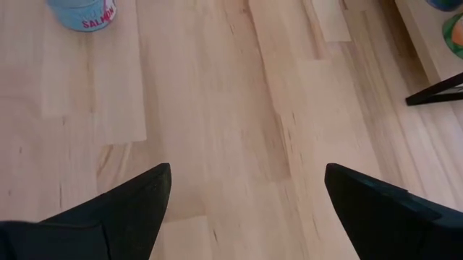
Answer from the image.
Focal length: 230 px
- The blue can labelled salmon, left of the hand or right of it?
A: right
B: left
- B: left
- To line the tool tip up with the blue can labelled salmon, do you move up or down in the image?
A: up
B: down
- A: up
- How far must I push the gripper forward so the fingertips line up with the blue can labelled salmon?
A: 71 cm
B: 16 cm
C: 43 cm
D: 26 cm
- B: 16 cm
